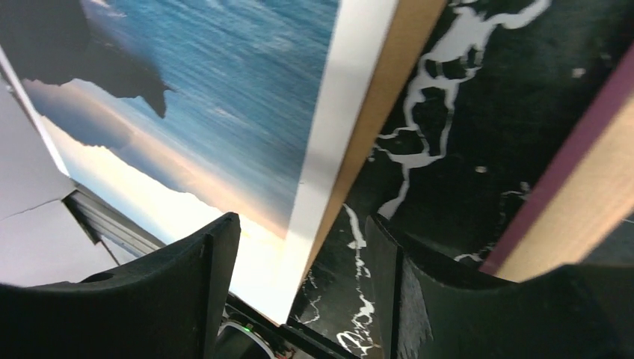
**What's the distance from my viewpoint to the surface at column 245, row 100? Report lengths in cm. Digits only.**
14.9

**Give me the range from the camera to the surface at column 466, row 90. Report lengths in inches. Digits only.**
3.9

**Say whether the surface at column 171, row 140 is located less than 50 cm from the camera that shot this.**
yes

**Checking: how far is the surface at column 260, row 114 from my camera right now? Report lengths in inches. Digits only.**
5.9

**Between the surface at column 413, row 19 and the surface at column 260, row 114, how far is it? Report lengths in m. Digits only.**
0.079

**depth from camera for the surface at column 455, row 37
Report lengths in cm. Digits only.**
9.2

